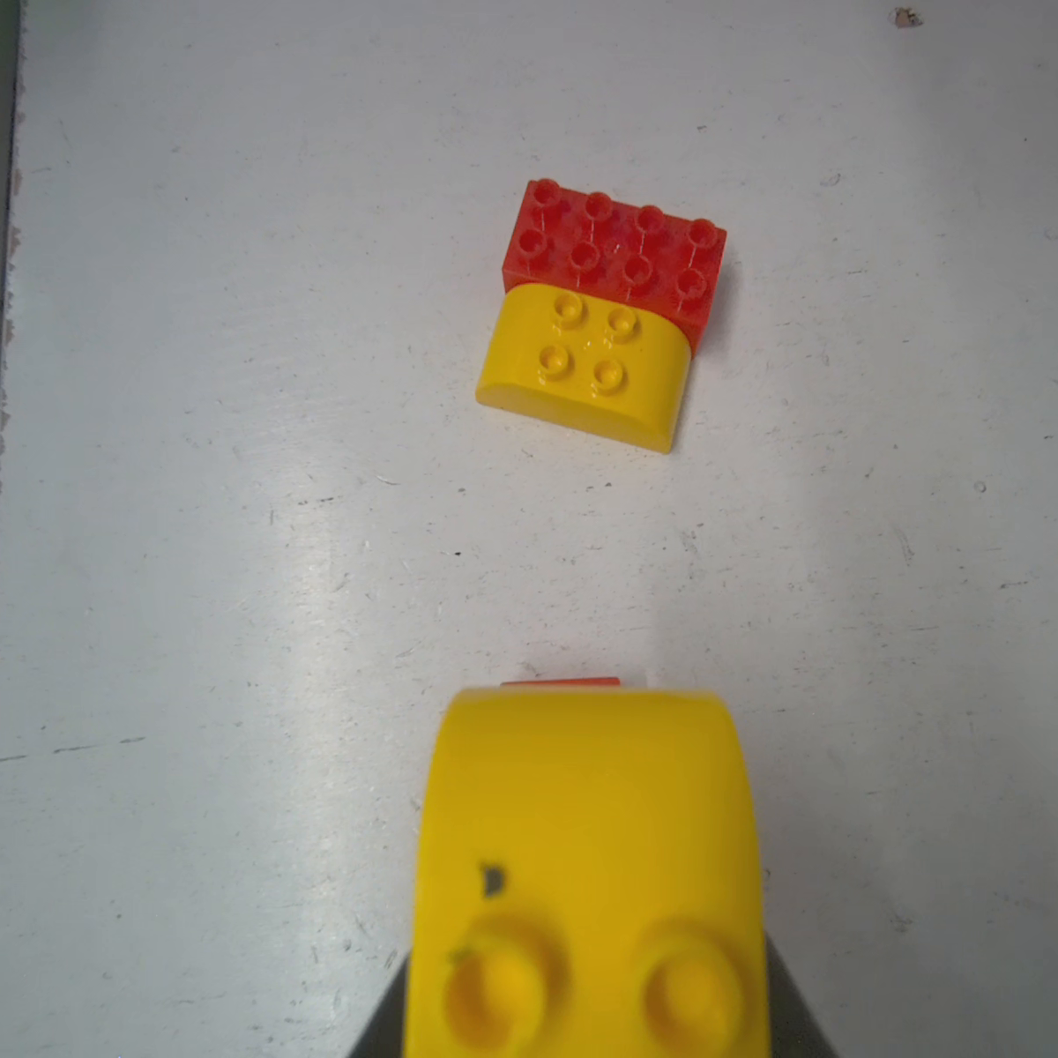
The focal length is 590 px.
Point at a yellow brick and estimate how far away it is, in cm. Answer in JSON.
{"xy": [586, 365], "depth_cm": 17.2}
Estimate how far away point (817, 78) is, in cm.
21.8
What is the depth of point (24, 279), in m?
0.196
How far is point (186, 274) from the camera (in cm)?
19.8
